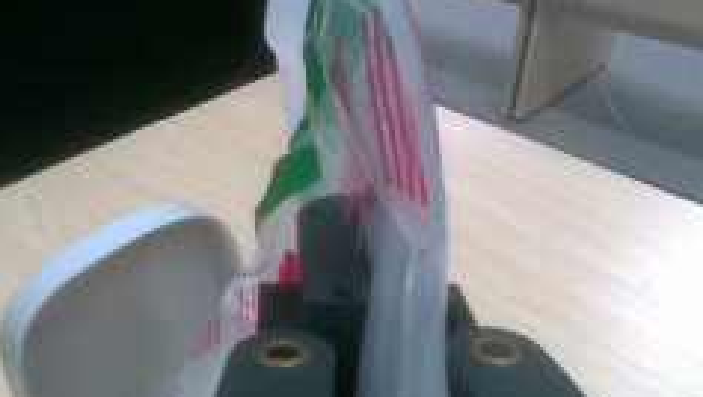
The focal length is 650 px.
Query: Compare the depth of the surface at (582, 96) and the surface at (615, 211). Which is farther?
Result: The surface at (582, 96)
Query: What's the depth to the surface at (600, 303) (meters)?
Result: 0.41 m
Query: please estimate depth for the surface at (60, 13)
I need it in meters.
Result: 0.66 m
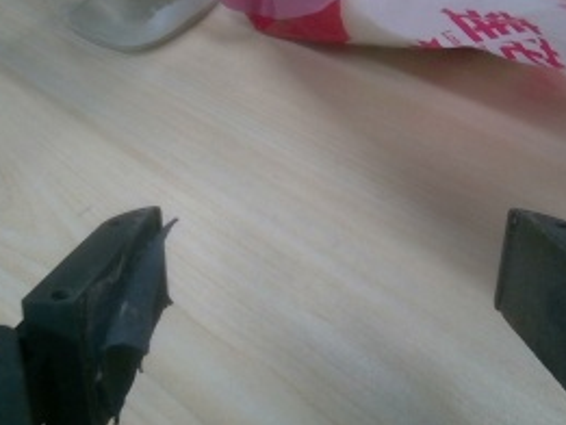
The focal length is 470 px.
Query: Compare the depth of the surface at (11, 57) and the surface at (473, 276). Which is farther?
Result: The surface at (11, 57)
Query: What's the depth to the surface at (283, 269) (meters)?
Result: 0.15 m
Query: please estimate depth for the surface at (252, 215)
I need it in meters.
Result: 0.17 m
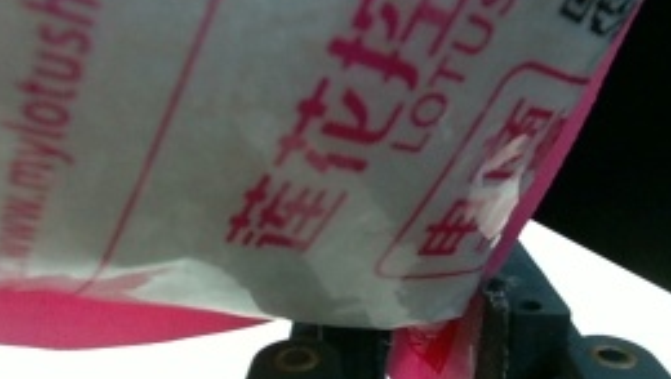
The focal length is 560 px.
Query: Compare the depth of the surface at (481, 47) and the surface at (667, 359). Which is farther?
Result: The surface at (667, 359)
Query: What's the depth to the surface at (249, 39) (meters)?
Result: 0.04 m
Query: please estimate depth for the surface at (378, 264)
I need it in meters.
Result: 0.06 m
